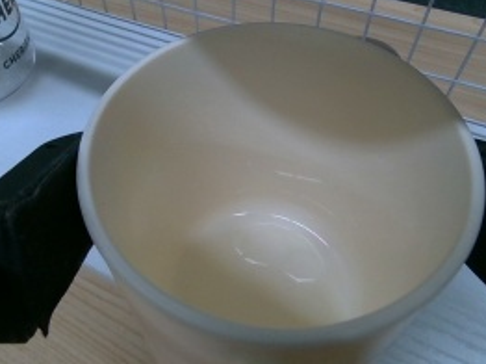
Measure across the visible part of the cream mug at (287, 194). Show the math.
True size ~ 7.4 cm
Edge pixels: (80, 194), (483, 194)
Size in pixels = 483 - 80 = 403 px
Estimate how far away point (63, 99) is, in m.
0.225
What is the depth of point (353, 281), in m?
0.120
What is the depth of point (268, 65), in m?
0.113
